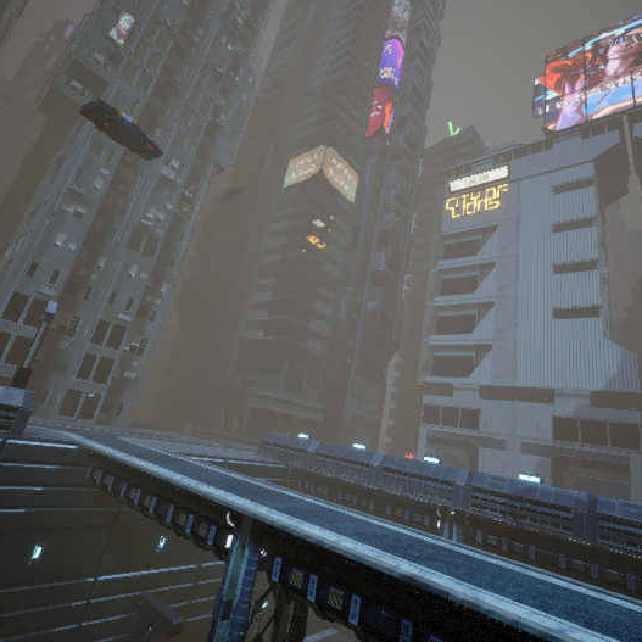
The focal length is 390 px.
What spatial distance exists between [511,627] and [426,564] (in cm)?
226

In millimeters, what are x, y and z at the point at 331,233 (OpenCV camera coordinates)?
(1835, -13641, 59489)

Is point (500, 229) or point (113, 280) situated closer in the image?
point (113, 280)

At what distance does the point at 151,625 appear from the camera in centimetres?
2150

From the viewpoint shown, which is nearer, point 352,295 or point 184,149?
point 184,149

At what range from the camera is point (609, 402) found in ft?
136

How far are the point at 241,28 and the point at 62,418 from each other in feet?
155

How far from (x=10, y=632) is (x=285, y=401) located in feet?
110

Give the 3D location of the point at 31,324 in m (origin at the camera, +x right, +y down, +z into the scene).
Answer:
(-22.01, 0.17, 31.37)

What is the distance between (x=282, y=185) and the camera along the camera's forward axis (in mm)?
63638

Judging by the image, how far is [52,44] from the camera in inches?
3167

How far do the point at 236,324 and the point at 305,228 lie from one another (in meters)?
17.0

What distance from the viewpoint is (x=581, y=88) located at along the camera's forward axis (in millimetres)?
52188

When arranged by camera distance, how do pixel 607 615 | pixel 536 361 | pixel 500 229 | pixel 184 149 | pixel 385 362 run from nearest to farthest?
1. pixel 607 615
2. pixel 184 149
3. pixel 536 361
4. pixel 500 229
5. pixel 385 362

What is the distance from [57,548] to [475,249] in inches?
2169

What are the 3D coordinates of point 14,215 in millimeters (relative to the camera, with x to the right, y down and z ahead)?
(-33244, -11677, 44191)

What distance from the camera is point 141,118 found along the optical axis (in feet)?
129

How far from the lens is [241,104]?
48429mm

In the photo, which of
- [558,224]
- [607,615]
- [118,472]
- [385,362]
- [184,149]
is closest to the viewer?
[607,615]

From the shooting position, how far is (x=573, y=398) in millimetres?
41539

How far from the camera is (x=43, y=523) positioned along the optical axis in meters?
19.6

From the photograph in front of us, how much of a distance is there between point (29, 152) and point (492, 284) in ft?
195
